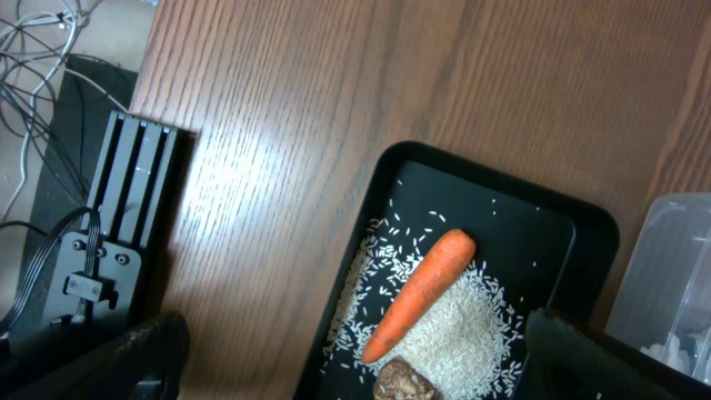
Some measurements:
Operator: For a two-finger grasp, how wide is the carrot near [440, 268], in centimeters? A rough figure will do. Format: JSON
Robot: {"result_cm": 3}
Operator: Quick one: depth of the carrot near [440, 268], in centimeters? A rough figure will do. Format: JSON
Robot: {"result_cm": 28}
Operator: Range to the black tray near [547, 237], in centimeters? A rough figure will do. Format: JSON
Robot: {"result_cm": 30}
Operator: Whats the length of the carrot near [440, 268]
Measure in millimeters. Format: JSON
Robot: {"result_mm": 135}
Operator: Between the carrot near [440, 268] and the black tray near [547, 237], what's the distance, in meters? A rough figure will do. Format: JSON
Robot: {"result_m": 0.10}
